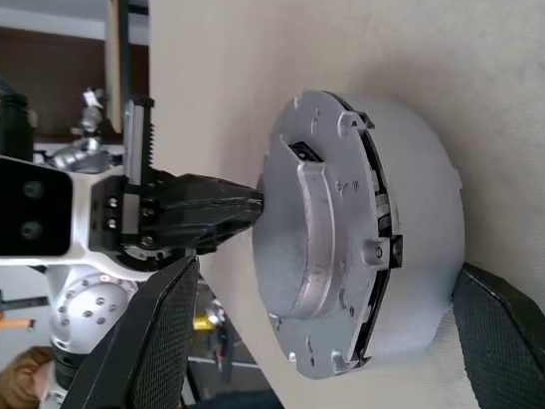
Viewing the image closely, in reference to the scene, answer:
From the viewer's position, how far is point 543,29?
9.3 cm

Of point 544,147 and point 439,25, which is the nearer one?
point 544,147

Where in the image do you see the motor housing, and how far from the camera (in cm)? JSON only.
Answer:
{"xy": [413, 202], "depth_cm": 8.8}

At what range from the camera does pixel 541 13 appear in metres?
0.094

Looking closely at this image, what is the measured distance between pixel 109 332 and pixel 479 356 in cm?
7.5

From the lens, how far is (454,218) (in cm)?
9.1

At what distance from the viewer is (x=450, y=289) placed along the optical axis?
0.092 metres

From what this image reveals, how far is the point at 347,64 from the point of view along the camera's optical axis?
0.544 ft

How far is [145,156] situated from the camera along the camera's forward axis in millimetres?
186

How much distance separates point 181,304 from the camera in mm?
85

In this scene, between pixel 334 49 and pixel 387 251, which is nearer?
pixel 387 251

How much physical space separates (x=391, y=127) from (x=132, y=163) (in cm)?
12.8

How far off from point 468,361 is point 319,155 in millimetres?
61

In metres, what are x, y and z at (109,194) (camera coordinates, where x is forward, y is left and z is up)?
(0.177, 0.073, 0.005)

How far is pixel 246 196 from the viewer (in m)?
0.145

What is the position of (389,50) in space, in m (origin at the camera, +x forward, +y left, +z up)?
(0.143, -0.043, 0.056)

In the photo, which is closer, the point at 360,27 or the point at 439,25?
the point at 439,25

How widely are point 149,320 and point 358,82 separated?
0.127 meters
